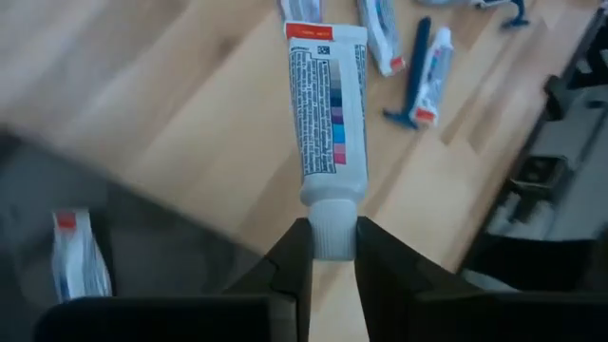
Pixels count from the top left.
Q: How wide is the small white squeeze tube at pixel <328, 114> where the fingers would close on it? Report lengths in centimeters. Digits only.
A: 2.9
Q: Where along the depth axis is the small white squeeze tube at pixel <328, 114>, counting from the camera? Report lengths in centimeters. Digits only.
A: 13.2
